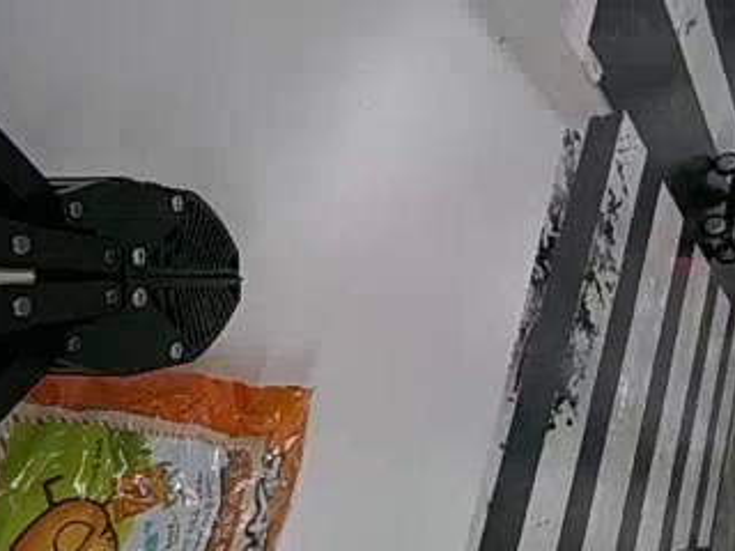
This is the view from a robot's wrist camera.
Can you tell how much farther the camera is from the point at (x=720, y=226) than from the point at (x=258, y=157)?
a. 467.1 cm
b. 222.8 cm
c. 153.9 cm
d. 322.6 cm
d

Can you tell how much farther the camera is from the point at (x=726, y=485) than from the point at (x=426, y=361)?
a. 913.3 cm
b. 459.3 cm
b

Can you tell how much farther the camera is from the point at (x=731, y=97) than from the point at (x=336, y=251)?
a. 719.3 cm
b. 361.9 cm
b

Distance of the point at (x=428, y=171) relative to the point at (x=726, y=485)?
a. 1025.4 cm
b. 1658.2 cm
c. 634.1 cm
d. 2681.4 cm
c

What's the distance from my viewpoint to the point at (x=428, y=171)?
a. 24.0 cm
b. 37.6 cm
b

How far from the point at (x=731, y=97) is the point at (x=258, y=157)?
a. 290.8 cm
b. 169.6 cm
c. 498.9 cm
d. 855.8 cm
c

